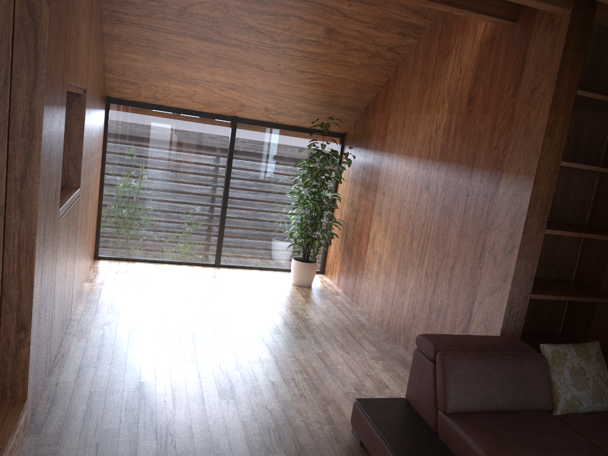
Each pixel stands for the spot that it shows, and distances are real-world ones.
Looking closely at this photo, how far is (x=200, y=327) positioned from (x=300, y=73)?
7.64 feet

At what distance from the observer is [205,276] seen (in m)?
5.09

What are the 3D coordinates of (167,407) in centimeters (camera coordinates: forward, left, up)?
(272, 75, -91)

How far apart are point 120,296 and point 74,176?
1163mm

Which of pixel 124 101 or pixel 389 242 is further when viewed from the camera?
pixel 124 101

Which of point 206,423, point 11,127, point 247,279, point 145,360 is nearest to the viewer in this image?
point 11,127

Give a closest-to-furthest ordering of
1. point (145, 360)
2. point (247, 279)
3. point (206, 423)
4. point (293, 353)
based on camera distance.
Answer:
point (206, 423) → point (145, 360) → point (293, 353) → point (247, 279)

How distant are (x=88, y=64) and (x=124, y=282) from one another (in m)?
1.97

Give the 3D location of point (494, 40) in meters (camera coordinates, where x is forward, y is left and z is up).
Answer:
(3.27, -1.13, 1.19)

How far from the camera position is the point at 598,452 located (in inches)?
90.5

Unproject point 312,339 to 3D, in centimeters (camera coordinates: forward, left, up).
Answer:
(393, 0, -81)

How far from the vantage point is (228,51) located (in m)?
4.31

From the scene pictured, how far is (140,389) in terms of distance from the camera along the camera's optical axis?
2.86 m

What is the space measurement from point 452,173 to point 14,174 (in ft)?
8.56

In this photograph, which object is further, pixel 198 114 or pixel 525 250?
pixel 198 114

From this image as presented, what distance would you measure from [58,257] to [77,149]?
36.8 inches

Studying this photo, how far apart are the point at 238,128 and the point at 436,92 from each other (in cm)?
217

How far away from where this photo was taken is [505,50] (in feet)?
10.3

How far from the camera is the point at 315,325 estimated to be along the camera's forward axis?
423 centimetres

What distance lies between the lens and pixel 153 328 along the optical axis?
369 cm

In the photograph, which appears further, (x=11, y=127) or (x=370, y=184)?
(x=370, y=184)

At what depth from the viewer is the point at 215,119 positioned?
17.0 ft

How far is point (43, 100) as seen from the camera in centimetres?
207
